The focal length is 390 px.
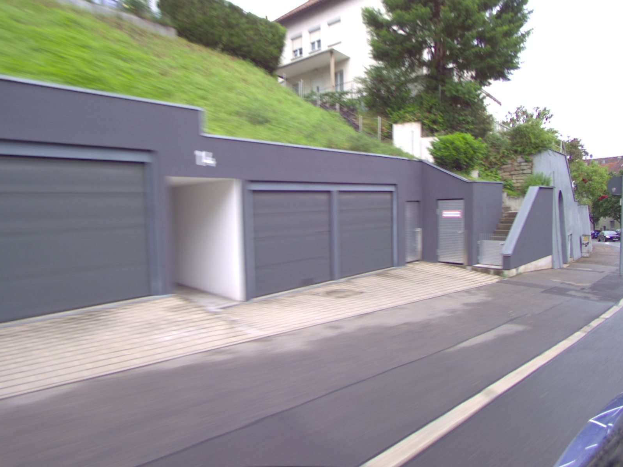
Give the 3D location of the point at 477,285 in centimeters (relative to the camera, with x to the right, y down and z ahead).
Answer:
(396, 118, 947)

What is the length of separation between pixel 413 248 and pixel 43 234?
10.2 m

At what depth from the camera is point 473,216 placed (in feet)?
38.6

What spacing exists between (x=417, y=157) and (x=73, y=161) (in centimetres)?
979

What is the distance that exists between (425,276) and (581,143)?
78.2 ft

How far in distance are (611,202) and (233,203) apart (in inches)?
3005

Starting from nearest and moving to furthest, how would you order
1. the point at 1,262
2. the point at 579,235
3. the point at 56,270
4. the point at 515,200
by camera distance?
the point at 1,262
the point at 56,270
the point at 515,200
the point at 579,235

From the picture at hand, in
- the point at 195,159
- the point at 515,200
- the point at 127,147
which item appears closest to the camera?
the point at 127,147

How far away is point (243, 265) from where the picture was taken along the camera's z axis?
784 centimetres

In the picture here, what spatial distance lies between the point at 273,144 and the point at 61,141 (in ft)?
13.3

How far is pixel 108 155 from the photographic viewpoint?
5989 mm

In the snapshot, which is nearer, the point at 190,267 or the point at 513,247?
the point at 190,267

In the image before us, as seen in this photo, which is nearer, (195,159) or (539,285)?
(195,159)

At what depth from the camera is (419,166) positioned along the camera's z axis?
12578mm

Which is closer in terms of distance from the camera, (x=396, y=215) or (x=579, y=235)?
(x=396, y=215)

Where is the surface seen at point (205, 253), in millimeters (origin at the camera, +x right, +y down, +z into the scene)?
(-2467, 442, 8897)

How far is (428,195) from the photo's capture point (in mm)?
12766

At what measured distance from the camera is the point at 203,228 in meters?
8.89

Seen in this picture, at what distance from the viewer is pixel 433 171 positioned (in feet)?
41.1

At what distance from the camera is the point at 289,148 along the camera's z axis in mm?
8659

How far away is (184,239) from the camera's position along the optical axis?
960cm

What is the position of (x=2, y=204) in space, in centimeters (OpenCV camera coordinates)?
(-427, -39, 511)

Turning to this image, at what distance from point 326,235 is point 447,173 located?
492cm
